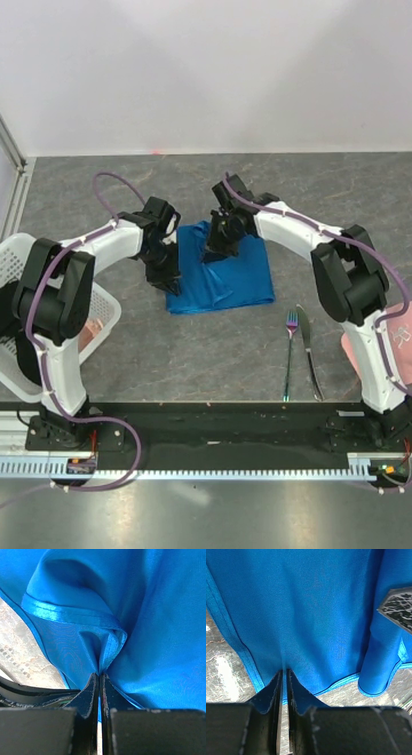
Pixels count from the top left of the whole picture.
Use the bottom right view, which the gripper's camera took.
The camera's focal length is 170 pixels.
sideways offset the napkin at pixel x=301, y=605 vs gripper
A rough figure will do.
I'd say 1 cm to the right.
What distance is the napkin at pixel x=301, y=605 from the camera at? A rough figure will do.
Roughly 11 cm from the viewpoint.
